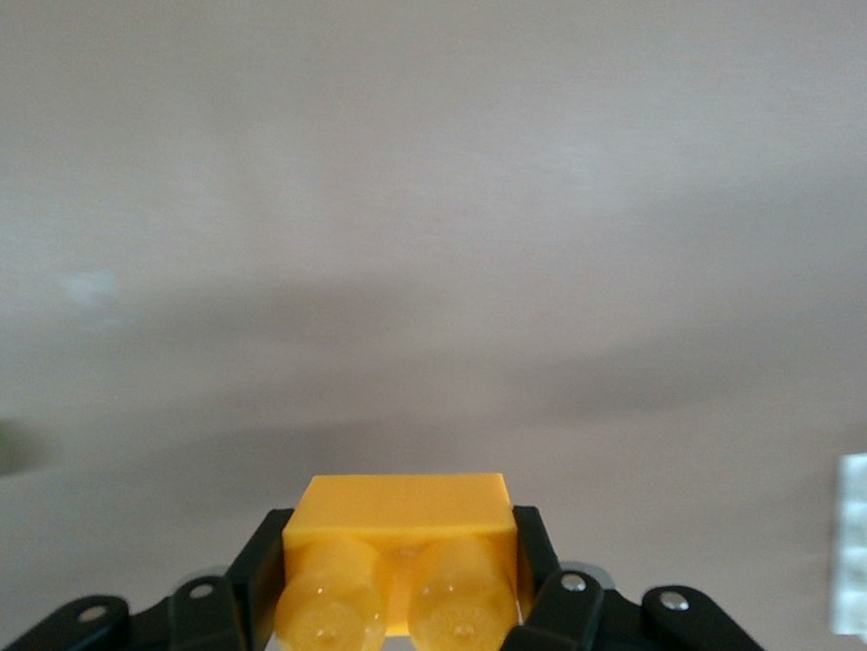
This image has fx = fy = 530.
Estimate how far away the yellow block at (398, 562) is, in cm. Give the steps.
Real size ≈ 6.1 cm
Edges: (286, 562), (515, 562)
Size in pixels = 515 - 286 = 229 px
Distance = focal length × real size / size in pixels = 530 × 6.1 / 229 = 14.1 cm
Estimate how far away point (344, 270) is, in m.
0.290
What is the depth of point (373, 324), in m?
0.297
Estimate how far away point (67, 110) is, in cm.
26.5
